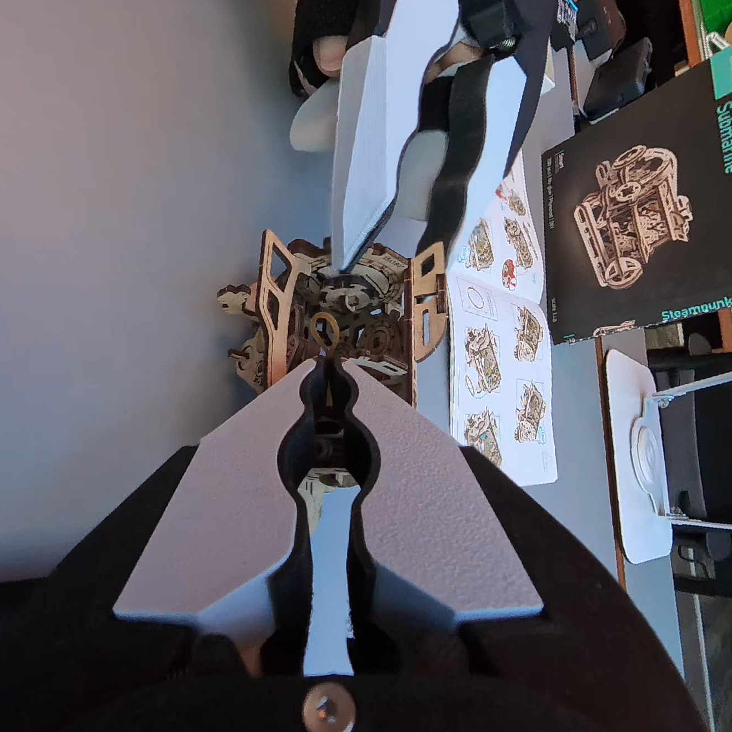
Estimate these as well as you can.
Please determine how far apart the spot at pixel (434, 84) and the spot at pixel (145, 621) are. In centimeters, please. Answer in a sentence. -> The direct distance between the spot at pixel (434, 84) and the spot at pixel (145, 621) works out to 21.7 cm.
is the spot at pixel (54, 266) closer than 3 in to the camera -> No
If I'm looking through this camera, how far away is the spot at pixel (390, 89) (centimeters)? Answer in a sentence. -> The distance between the lens and the spot at pixel (390, 89) is 14.0 cm.
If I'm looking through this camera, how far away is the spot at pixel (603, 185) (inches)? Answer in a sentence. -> The estimated depth of the spot at pixel (603, 185) from the camera is 16.3 in.
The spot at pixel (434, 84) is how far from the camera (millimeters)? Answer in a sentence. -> Relative to the camera, the spot at pixel (434, 84) sits at a depth of 200 mm.
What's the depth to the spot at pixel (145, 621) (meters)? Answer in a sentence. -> Looking through the camera, the spot at pixel (145, 621) is about 0.059 m away.
